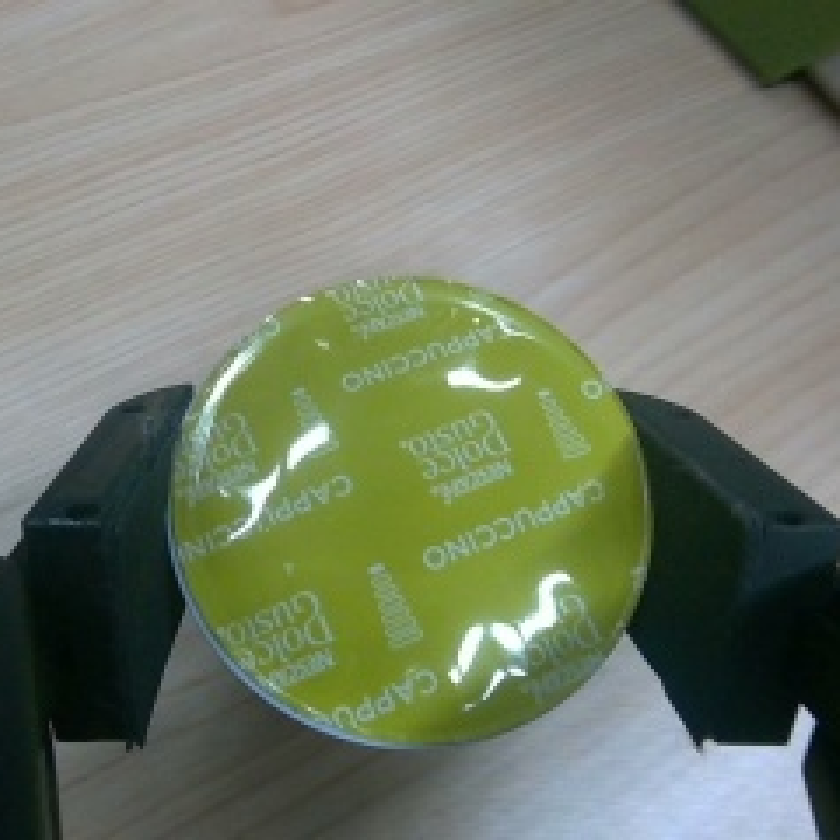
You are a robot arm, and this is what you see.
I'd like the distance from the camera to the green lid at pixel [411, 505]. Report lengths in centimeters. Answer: About 8.0 centimeters
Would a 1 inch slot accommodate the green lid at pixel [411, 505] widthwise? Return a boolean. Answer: False
